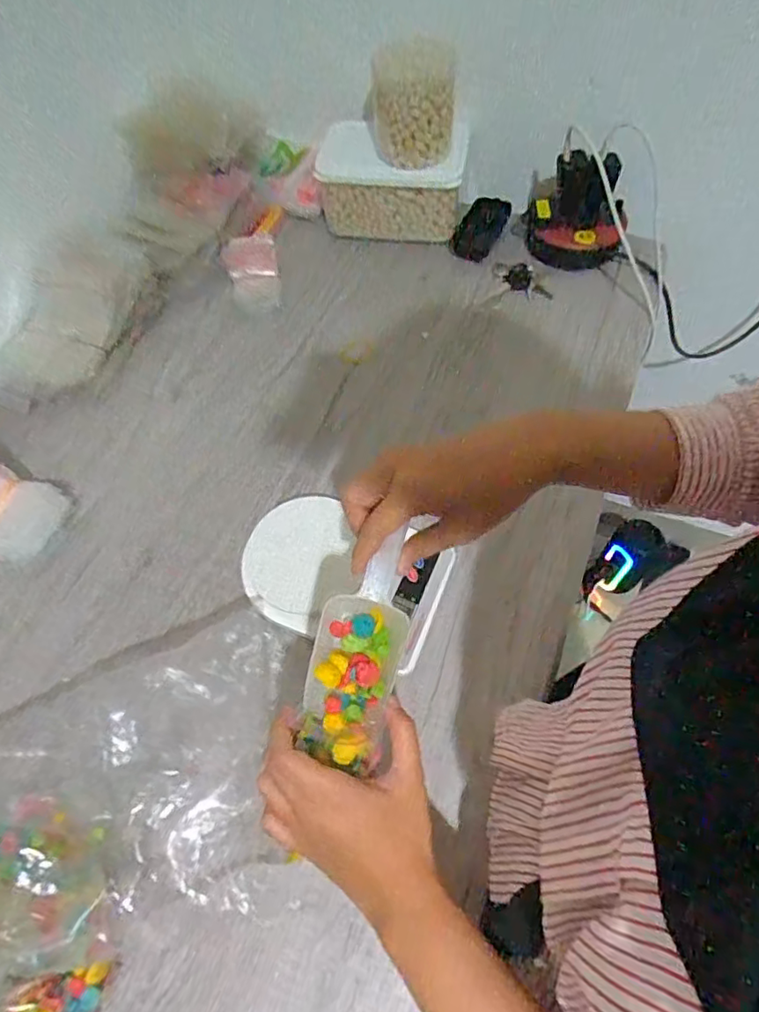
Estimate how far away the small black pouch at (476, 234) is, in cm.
77.0
